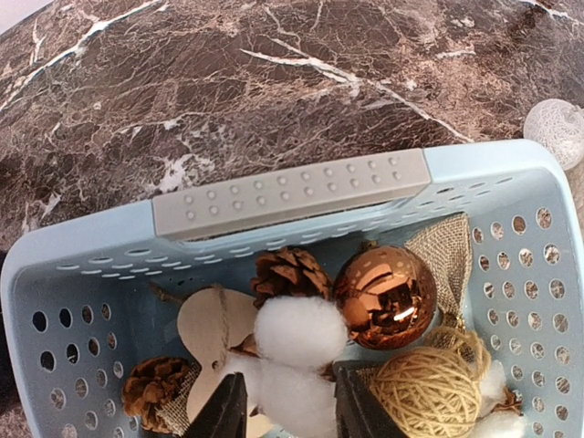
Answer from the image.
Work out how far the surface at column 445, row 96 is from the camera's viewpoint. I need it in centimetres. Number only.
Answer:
18.2
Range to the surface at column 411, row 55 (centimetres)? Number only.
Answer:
18.8
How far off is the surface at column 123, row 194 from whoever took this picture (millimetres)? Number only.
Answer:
166
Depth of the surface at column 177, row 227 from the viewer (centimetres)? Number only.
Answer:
8.0
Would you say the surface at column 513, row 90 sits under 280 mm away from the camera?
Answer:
yep
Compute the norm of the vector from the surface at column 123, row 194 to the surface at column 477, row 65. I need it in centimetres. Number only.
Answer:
26.6
